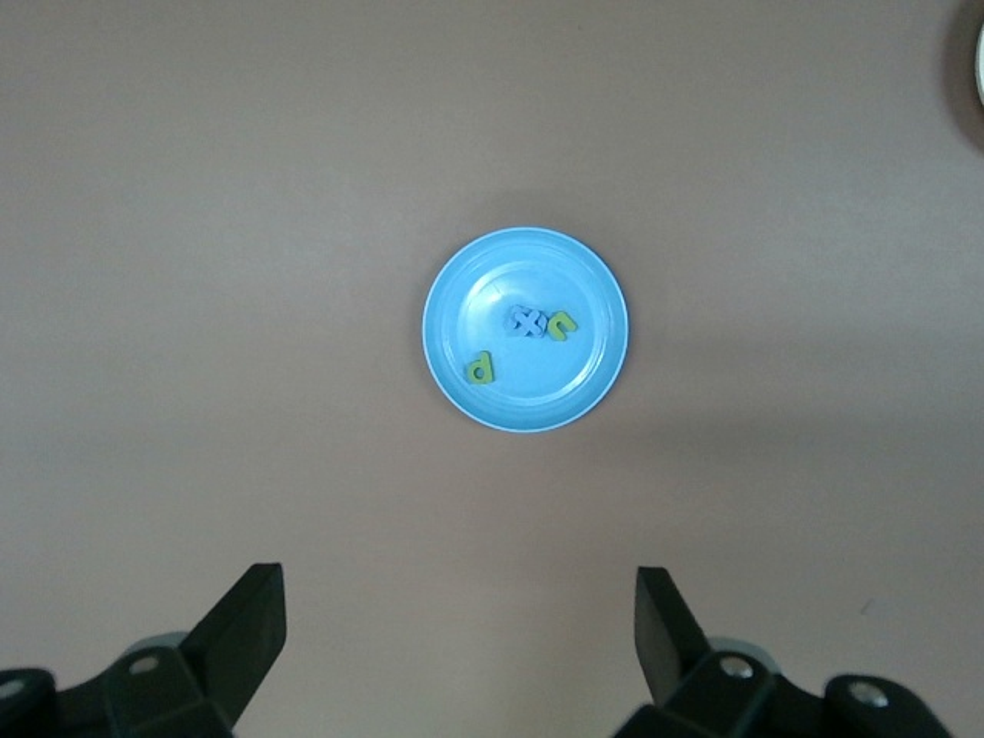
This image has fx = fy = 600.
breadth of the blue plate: 19.9 cm
